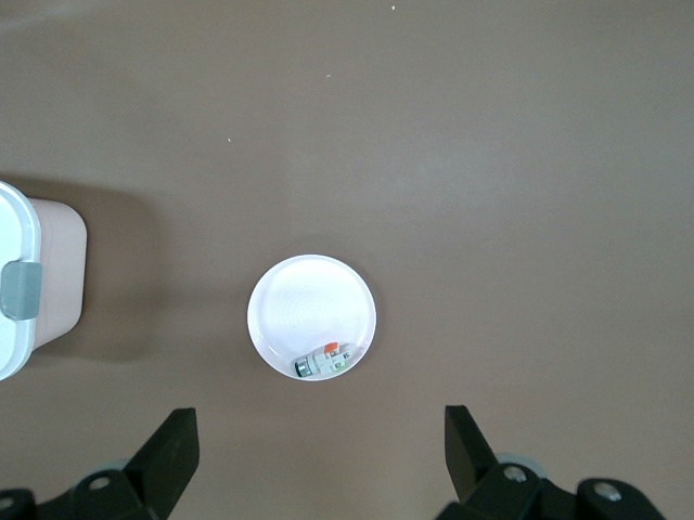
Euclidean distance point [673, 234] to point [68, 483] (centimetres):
98.4
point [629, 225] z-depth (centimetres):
60.0
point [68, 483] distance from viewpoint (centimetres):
64.6
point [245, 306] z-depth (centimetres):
61.9
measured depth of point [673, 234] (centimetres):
60.0
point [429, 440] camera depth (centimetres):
63.2
